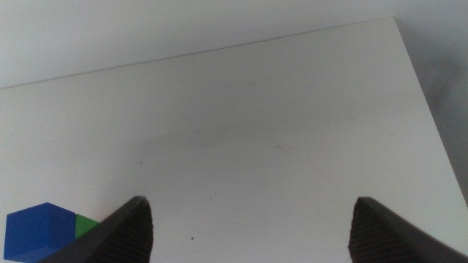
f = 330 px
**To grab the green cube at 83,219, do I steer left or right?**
Left

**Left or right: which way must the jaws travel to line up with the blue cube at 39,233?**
Left

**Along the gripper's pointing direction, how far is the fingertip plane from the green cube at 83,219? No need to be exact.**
26 cm

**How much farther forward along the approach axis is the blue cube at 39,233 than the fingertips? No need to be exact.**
20 cm

